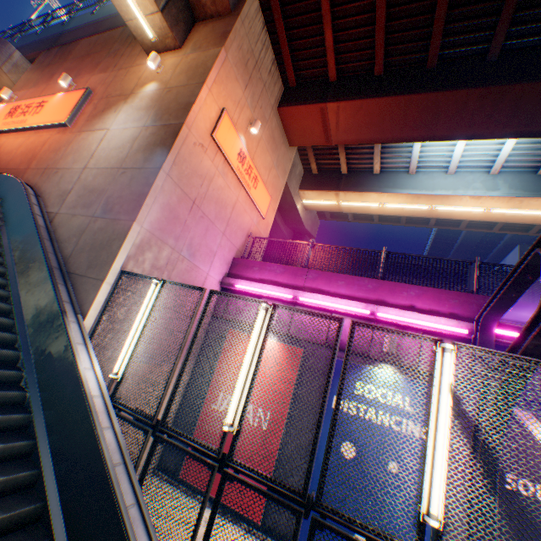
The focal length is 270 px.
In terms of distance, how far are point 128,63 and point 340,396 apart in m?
12.6

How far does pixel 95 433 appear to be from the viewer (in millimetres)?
3852

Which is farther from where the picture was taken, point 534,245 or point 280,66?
point 280,66

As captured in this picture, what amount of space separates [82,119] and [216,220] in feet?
19.0

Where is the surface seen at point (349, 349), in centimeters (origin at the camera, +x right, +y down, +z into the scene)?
(113, 113, 387)

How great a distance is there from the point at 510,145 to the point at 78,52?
1923 centimetres

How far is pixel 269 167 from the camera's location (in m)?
11.8

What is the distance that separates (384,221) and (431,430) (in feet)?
60.5

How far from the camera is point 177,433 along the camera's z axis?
420 centimetres

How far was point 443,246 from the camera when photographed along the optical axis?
4688cm

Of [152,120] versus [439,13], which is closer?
[152,120]

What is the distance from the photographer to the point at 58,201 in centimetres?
763

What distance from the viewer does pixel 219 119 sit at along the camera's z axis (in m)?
8.22

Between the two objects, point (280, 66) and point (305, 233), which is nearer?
point (280, 66)

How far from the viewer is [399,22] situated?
9.03 meters

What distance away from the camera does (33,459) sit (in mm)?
3992

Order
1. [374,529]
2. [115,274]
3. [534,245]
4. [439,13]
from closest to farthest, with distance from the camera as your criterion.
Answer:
[374,529], [534,245], [115,274], [439,13]

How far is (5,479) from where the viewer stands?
3.47 m

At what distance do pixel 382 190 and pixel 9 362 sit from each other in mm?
15613

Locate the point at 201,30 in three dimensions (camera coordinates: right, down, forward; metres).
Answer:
(-2.27, -7.90, 8.91)

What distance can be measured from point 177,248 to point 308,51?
953cm

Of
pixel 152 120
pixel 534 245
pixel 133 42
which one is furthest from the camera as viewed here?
pixel 133 42

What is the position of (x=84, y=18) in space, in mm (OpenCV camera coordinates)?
(-9566, -13008, 13945)
